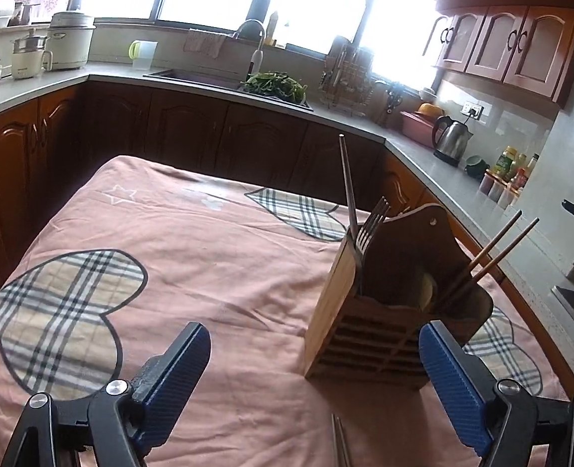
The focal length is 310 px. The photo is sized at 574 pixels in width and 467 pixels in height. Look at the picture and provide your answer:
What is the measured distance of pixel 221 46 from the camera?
152.4cm

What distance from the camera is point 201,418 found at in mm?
218

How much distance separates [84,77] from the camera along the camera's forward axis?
1036 millimetres

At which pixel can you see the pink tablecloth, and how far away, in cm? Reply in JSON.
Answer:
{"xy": [206, 263], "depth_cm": 38.5}

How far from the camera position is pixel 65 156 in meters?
1.11

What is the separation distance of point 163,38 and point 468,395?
201.8 cm

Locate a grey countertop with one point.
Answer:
[457,183]

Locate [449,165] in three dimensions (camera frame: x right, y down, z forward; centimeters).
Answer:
(78.3, -33.7, 133.6)

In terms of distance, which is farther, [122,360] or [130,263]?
[130,263]

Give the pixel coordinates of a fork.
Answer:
[370,226]

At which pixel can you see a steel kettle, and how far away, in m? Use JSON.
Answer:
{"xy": [450, 140], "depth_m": 1.361}

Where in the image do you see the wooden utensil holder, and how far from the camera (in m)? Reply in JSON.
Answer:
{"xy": [392, 309], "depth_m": 0.234}

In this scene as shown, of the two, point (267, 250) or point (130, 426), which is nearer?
point (130, 426)

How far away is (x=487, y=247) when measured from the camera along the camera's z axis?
267 mm

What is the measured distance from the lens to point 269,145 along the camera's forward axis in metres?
1.34

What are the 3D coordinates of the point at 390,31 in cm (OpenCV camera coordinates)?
(66.8, -137.6, 168.8)

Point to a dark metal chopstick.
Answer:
(347, 183)

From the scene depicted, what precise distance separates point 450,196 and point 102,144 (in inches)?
57.91

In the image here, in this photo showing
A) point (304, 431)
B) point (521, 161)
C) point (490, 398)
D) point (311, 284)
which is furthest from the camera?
point (521, 161)

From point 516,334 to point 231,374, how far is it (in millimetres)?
479

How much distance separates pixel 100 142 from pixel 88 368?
136.9cm

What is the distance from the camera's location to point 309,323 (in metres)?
0.35

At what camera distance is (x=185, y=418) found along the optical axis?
21.2 cm
